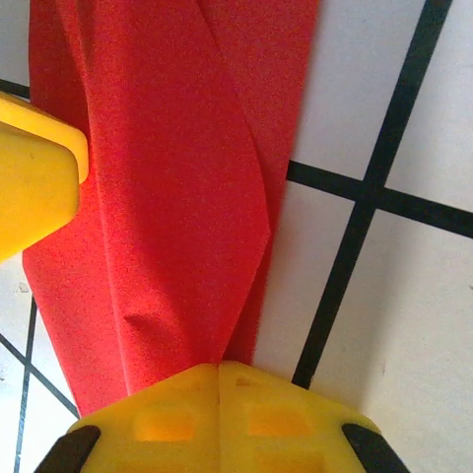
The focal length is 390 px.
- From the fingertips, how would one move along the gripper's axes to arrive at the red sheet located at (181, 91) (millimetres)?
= 8 to the left; 64 up; 23 forward
